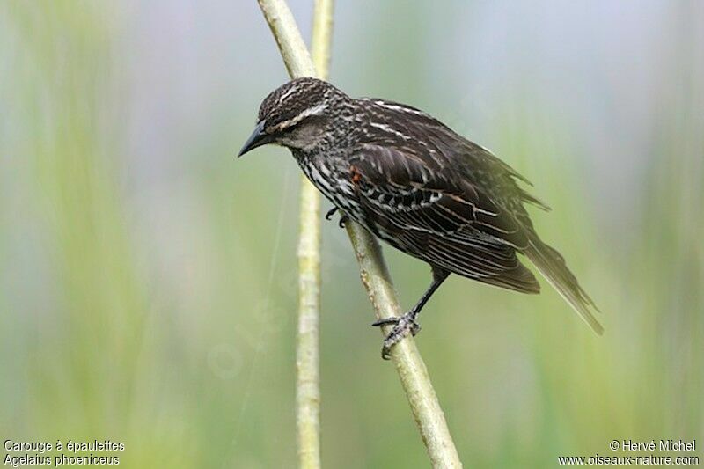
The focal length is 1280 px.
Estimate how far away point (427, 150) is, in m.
0.541
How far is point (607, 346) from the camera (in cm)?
29.6
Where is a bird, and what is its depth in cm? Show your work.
Pixel: (417, 191)
Opposite edges: (269, 93), (602, 328)
Span in the image = sqrt((602 - 269)^2 + (328 - 93)^2) = 408 px
Actual span ≈ 17.0 cm
Distance from the camera = focal length * actual span / span in the image = 1280 * 17.0 / 408 = 53.3 cm
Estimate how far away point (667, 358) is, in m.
0.278
